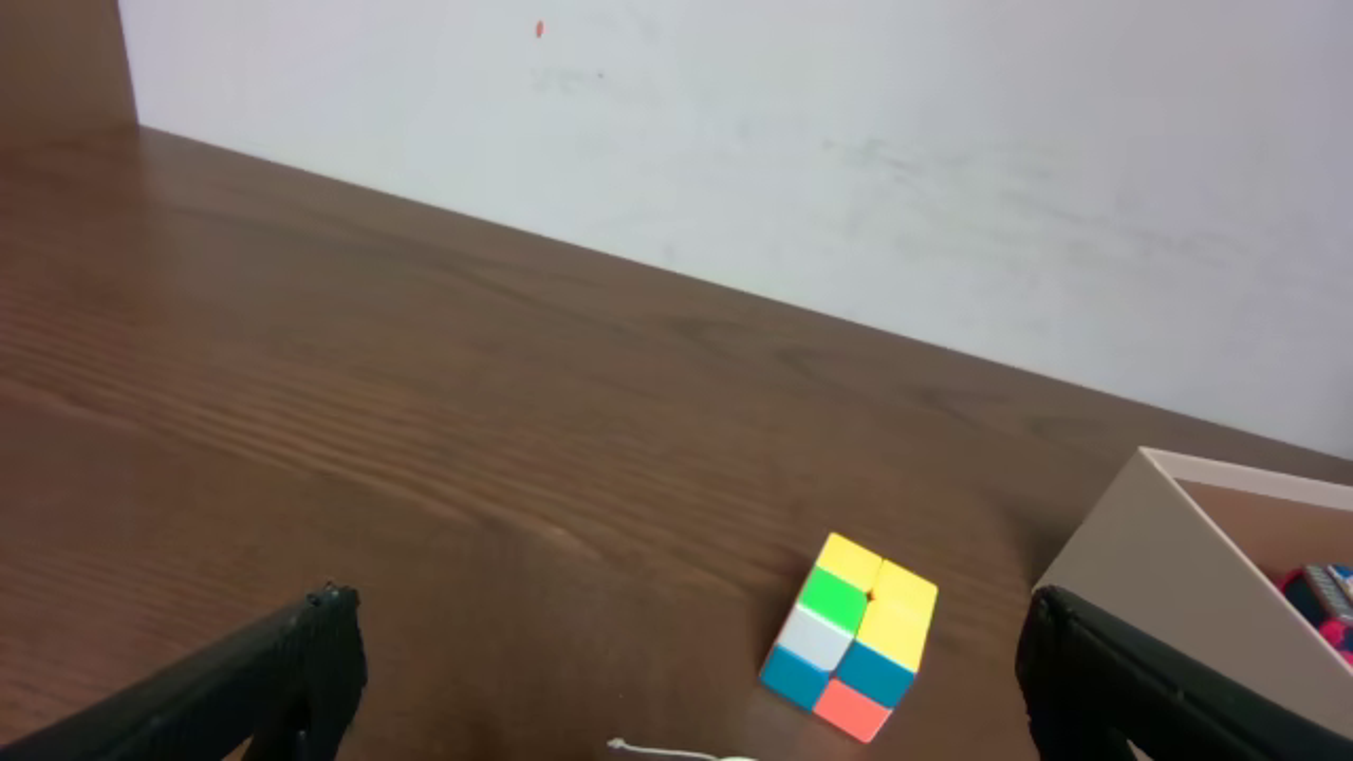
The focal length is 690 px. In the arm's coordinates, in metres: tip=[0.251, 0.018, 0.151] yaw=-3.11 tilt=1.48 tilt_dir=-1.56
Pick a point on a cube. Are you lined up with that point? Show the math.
Cube: at (842, 662)
Spot straight below the gripper: below the image
Offset right in the image ≈ 0.096 m
Offset up in the image ≈ 0.102 m
Image right, in the arm's axes = (cos(yaw), sin(yaw)) = (cos(-3.11), sin(-3.11)) = (-1.000, -0.032)
Image up, in the arm's axes = (-sin(yaw), cos(yaw)) = (0.032, -1.000)
Move = offset right × image right + offset up × image up = 0.096 × (-1.000, -0.032) + 0.102 × (0.032, -1.000) = (-0.093, -0.105) m
Target = tip + move = (0.251, 0.018) + (-0.093, -0.105) = (0.158, -0.087) m
Distance to move = √((-0.093)² + (-0.105)²) = 0.140 m
Lined up (within 0.02 m)? 0.140 ≥ 0.02, so no
